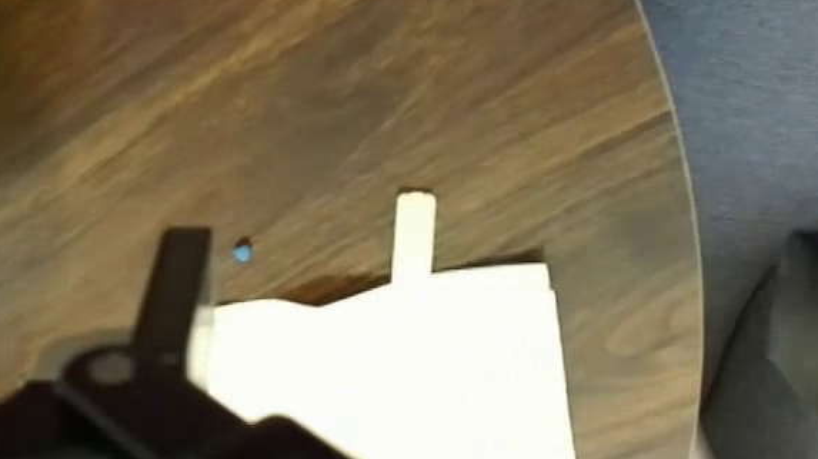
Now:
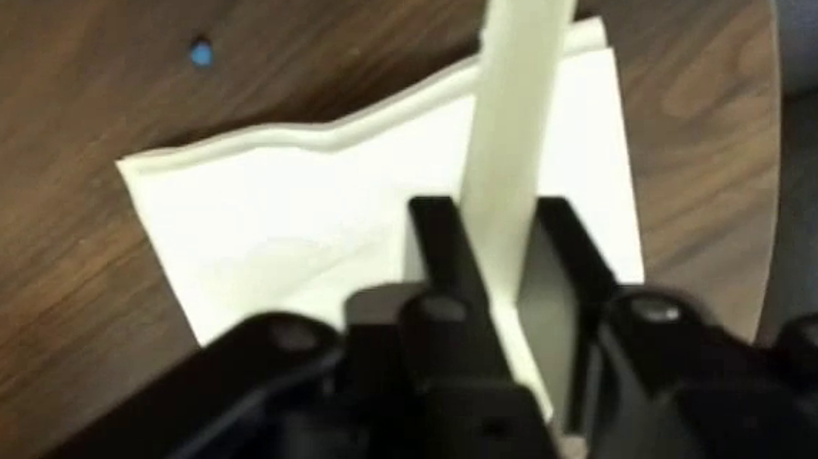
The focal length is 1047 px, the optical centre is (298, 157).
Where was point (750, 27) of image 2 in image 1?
[682, 296]
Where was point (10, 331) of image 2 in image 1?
hidden
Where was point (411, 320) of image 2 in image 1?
on the gripper
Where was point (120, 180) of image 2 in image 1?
hidden
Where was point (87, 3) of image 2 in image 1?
[163, 204]
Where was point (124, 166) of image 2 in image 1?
hidden
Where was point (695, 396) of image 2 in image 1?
on the gripper
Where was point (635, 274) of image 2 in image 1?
out of view
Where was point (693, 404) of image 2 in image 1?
on the gripper
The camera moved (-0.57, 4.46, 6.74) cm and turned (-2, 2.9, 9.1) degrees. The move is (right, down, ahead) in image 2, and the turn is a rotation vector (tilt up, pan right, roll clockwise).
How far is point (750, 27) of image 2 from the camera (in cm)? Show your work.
Same point in image 1: (682, 296)
Lens distortion: small
Without the rotation = (682, 296) rotated by (2, -2.9, -9.1) degrees = (636, 200)
Parallax in y = 200 − 27 = 173 px
Pixels from centre = 200 − 157 = 43 px
Depth = (focal length × move down − pixels from centre × move ahead) / parallax = (1047 × 4.46 − 43 × 6.74) / 173 = (4669.62 − 289.82) / 173 = 4379.8 / 173 = 25.3 cm
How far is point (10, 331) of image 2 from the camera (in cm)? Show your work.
Same point in image 1: hidden, so can't triangulate
Estimated depth ≈ 28.7 cm
